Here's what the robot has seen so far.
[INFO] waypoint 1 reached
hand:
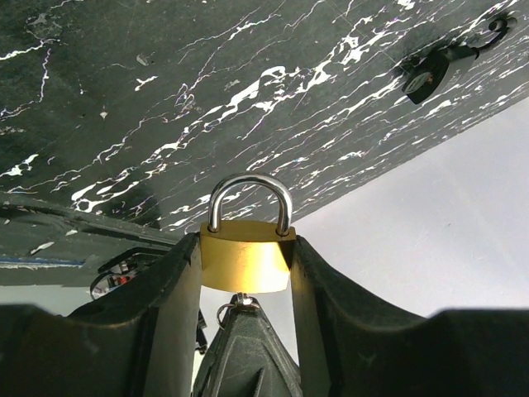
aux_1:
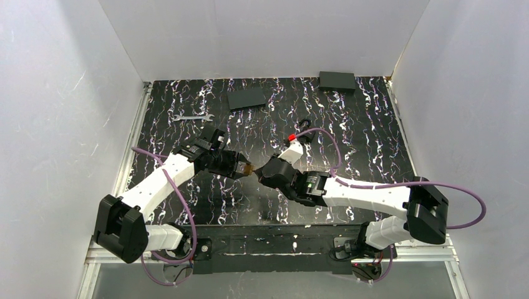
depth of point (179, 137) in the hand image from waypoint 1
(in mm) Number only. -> 286
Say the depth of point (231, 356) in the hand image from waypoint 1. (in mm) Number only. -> 171
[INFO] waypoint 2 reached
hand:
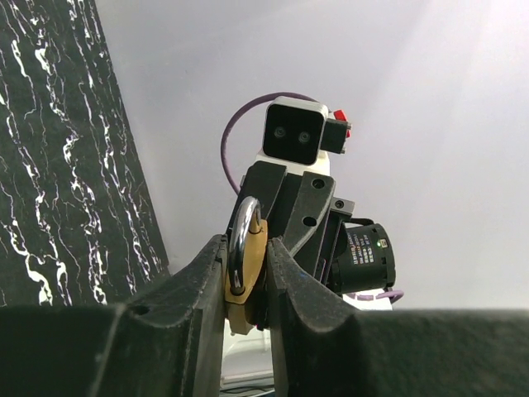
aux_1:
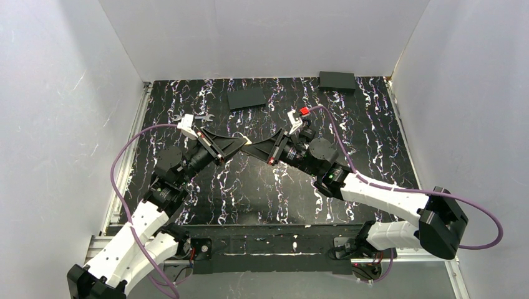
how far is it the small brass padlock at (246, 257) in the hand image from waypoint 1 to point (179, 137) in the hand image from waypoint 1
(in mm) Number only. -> 176
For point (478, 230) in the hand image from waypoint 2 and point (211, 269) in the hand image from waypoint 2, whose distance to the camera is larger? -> point (478, 230) in the hand image from waypoint 2
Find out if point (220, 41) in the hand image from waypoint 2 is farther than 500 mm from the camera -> Yes.
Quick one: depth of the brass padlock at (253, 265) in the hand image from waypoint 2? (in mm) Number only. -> 141
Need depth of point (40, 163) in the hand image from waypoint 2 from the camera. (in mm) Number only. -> 485
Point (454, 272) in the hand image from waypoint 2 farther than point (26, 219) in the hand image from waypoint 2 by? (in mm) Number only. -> 339
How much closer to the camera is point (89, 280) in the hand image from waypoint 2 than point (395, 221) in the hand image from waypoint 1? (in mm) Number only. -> 234
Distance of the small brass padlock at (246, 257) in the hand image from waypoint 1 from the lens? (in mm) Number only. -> 137
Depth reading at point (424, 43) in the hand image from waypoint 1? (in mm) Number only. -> 330
